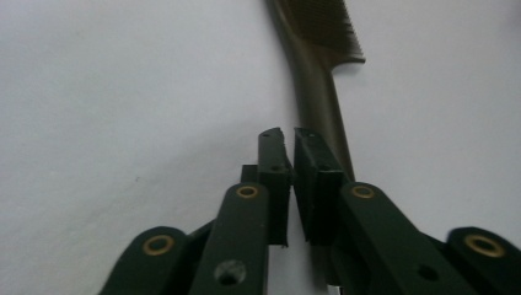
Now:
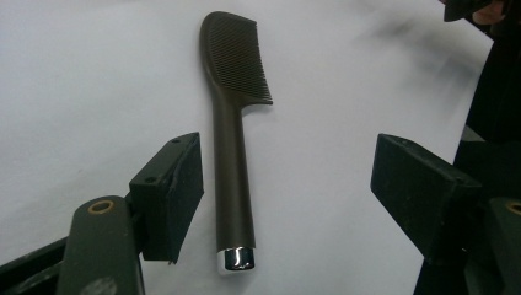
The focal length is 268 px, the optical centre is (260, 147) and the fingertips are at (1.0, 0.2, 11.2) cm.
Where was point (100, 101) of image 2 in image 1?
[143, 71]
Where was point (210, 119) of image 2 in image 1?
[289, 87]
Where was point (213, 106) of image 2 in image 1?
[290, 67]
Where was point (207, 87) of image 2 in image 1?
[277, 40]
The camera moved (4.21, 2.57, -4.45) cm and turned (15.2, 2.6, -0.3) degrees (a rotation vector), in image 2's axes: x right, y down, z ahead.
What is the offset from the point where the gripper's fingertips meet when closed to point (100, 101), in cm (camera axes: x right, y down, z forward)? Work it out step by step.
Same point in image 1: (143, 71)
Lens distortion: small
Corrected for the turn = (143, 71) rotated by (-15.2, -2.6, 0.3) degrees = (133, 143)
Parallax in y = 143 - 101 = 42 px
Pixels from centre = 143 - 147 = -4 px
Depth = (focal length * move down - pixels from centre * move ahead) / parallax = (268 * 2.57 - (-4) * (-4.45)) / 42 = (688.76 - 17.8) / 42 = 670.96 / 42 = 16.0 cm
Right of the camera ≈ -9.7 cm
Down from the camera ≈ -2.8 cm
Offset = (right, down, depth) - fingertips = (-9.7, -2.8, 16.0) - (1.0, 0.2, 11.2) = (-10.7, -3.0, 4.8) cm
Between the fingers? no
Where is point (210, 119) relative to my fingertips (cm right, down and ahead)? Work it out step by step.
Same point in image 1: (289, 87)
Lens distortion: small
Corrected for the turn = (289, 87) rotated by (-15.2, -2.6, 0.3) degrees = (276, 159)
Parallax in x = 276 - 210 = 66 px
Pixels from centre = 276 - 260 = 16 px
Depth = (focal length * move right - pixels from centre * move ahead) / parallax = (268 * 4.21 - 16 * (-4.45)) / 66 = (1128.28 - (-71.2)) / 66 = 1199.48 / 66 = 18.2 cm
Right of the camera = (x - centre x) * depth / focal length = (210 - 260) * 18.2 / 268 = -3.4 cm
Down from the camera = (y - centre y) * depth / focal length = (119 - 147) * 18.2 / 268 = -1.9 cm
Offset = (right, down, depth) - fingertips = (-3.4, -1.9, 18.2) - (1.0, 0.2, 11.2) = (-4.4, -2.1, 7.0) cm
Between the fingers? no
